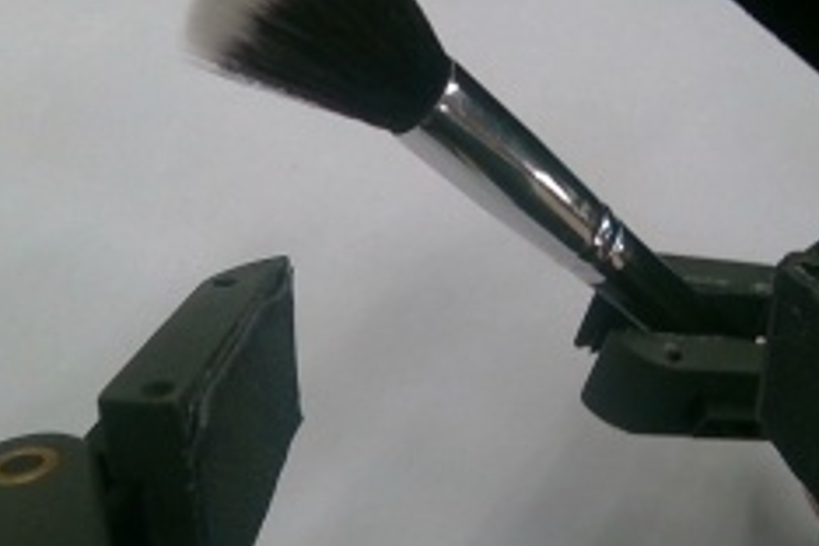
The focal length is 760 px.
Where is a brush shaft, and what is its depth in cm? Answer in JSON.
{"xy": [474, 138], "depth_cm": 11.1}
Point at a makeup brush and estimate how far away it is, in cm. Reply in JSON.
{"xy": [309, 26], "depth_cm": 9.5}
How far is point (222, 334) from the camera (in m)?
0.085
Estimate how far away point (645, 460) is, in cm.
25.7
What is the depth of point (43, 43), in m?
0.236
